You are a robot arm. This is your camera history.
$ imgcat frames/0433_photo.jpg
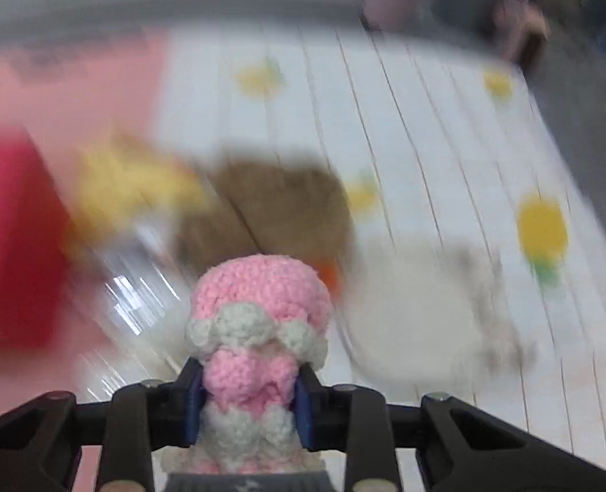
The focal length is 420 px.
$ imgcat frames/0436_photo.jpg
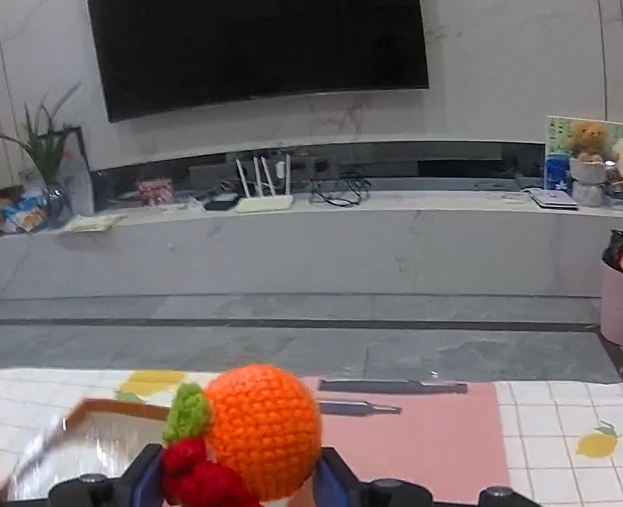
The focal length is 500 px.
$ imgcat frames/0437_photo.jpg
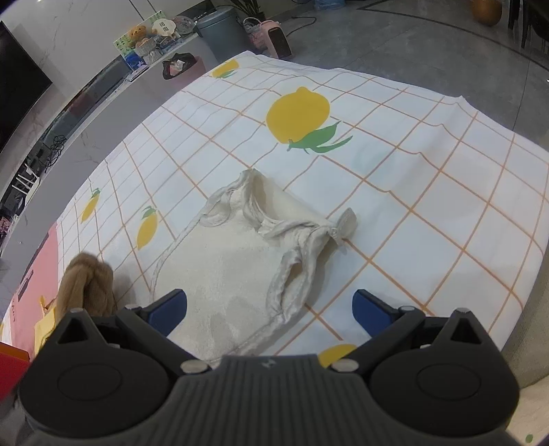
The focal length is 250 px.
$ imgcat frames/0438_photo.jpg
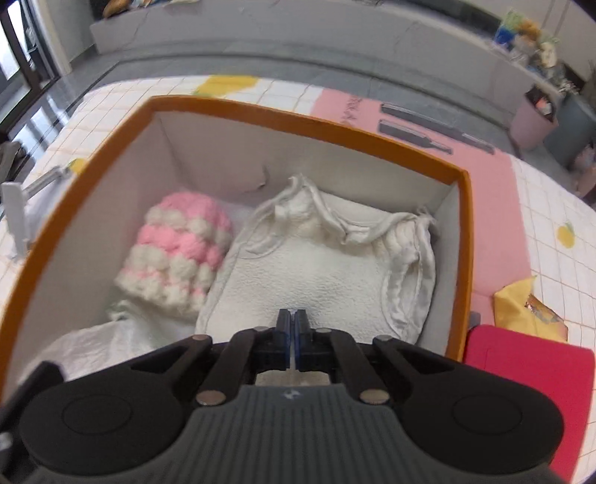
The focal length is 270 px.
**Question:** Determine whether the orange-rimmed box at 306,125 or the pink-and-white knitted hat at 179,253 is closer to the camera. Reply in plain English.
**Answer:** Checking the orange-rimmed box at 306,125 against the pink-and-white knitted hat at 179,253, the one with less depth is the orange-rimmed box.

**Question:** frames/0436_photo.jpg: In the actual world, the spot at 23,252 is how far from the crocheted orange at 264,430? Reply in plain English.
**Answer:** Straight-line distance, the spot at 23,252 to the crocheted orange at 264,430: 2.117 m.

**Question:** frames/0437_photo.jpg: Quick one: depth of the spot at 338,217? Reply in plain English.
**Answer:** Along the camera's viewing axis, the spot at 338,217 is 0.177 m out.

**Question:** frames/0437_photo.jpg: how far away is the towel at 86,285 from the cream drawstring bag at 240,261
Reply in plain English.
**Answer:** The distance from the cream drawstring bag at 240,261 to the towel at 86,285 is 0.136 m.

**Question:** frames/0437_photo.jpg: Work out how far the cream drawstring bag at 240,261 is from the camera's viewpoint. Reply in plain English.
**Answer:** The camera sees the cream drawstring bag at 240,261 at a depth of 0.187 m.

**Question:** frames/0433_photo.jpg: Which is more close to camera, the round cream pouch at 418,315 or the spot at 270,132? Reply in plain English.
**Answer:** In the comparison between the round cream pouch at 418,315 and the spot at 270,132, the closer to the camera is the round cream pouch at 418,315.

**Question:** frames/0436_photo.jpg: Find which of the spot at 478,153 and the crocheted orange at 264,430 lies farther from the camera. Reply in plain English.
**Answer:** Comparing the spot at 478,153 with the crocheted orange at 264,430, the object at greater depth is the spot at 478,153.

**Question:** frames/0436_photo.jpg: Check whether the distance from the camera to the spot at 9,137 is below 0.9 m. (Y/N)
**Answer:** N

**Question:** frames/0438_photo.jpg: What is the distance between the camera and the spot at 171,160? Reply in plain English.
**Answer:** The photo places the spot at 171,160 at a depth of 0.197 m.

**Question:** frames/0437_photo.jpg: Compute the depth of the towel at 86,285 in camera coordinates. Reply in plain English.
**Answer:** The towel at 86,285 sits 0.172 m from the camera.

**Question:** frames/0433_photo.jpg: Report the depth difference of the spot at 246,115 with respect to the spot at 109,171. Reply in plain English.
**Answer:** Measured from the camera, the spot at 246,115 sits behind the spot at 109,171 by 0.091 m.

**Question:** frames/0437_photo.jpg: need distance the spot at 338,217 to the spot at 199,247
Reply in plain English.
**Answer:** The 3D distance between the spot at 338,217 and the spot at 199,247 comes to 0.114 m.

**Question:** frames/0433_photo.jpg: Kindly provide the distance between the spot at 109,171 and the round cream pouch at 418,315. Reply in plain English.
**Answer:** Measured in 3D, the distance from the spot at 109,171 to the round cream pouch at 418,315 is 0.276 m.

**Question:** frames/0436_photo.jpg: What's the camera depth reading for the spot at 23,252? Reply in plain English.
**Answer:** The spot at 23,252 appears at a camera distance of 1.880 m.

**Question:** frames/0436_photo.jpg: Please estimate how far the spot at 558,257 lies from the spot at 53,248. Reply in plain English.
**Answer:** Measured point to point, the spot at 558,257 and the spot at 53,248 are 1.845 m apart.

